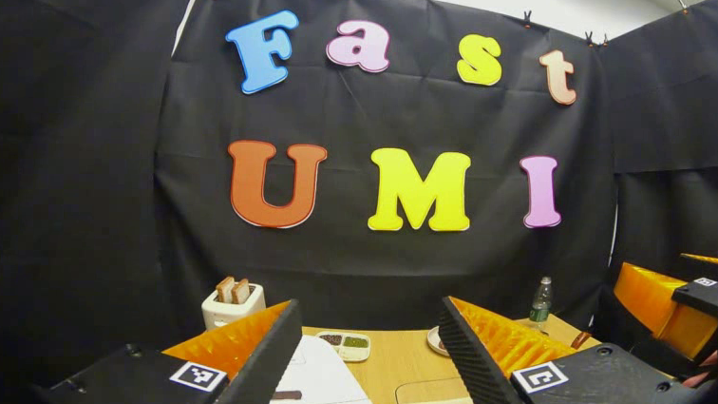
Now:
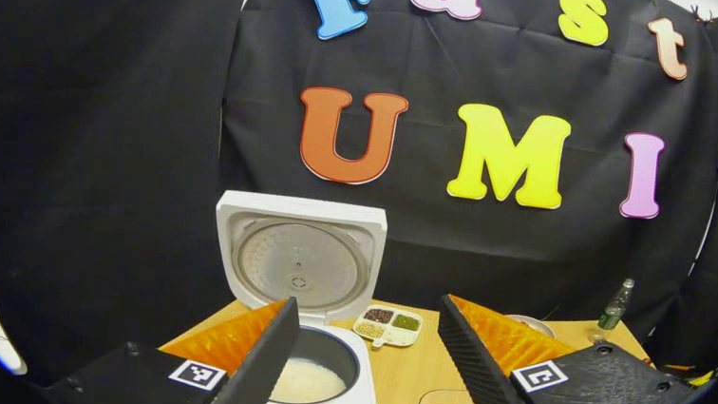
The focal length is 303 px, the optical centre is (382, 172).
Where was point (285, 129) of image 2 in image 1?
[215, 181]
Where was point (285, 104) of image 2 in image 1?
[214, 157]
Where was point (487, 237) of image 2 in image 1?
[410, 261]
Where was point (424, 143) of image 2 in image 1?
[343, 186]
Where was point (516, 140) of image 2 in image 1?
[423, 176]
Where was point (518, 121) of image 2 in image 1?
[423, 160]
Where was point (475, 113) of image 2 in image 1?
[386, 157]
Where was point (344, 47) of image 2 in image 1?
[267, 100]
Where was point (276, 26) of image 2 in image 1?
[203, 79]
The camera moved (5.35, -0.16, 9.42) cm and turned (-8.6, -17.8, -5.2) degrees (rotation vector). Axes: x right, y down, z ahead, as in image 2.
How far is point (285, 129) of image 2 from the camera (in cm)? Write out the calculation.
Match in image 1: (215, 181)
Lens distortion: too large to triangulate
Depth ≈ 84.4 cm
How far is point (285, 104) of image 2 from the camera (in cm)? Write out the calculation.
Match in image 1: (214, 157)
Lens distortion: too large to triangulate
Depth ≈ 84.1 cm
